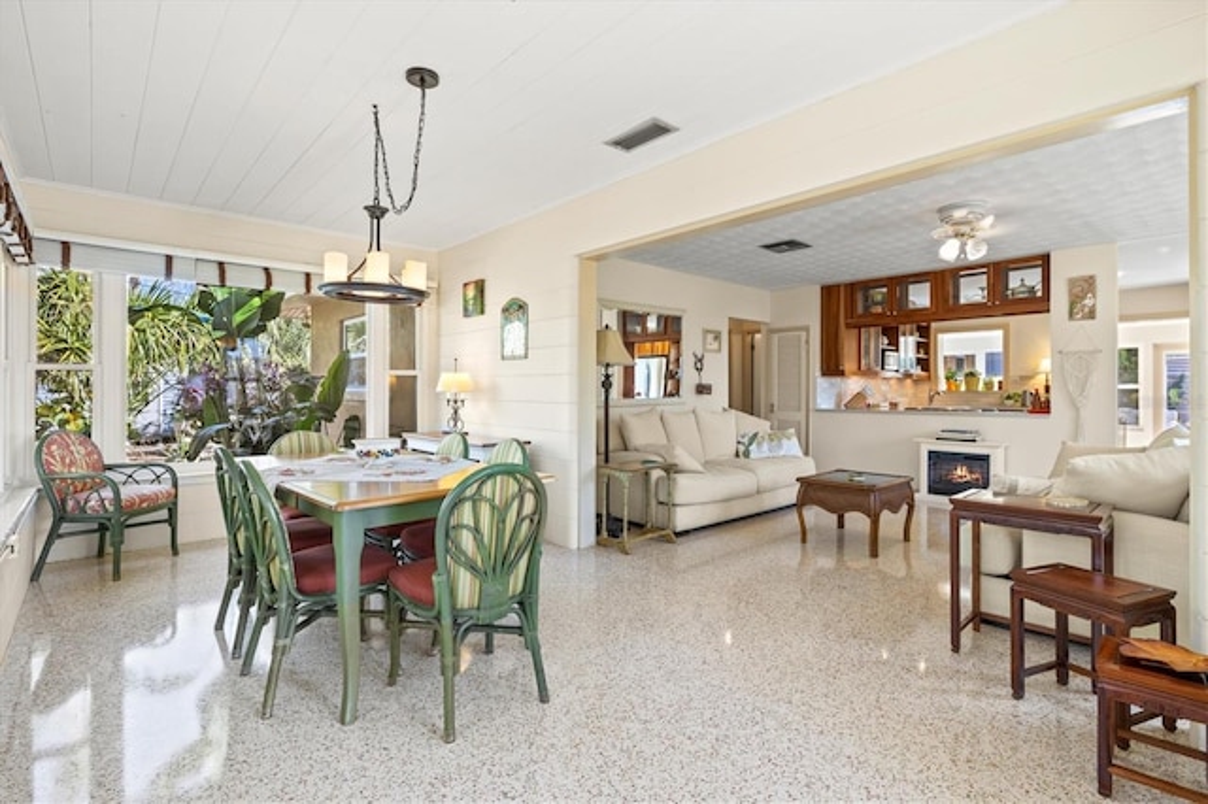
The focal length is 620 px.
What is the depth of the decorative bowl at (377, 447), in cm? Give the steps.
Endpoints: (353, 448), (401, 447)
Real size ~ 37.9 cm
Size in the image = sqrt((401 - 353)**2 + (448 - 447)**2) = 48 px
Depth = focal length * real size / size in the image = 620 * 37.9 / 48 = 489.5 cm
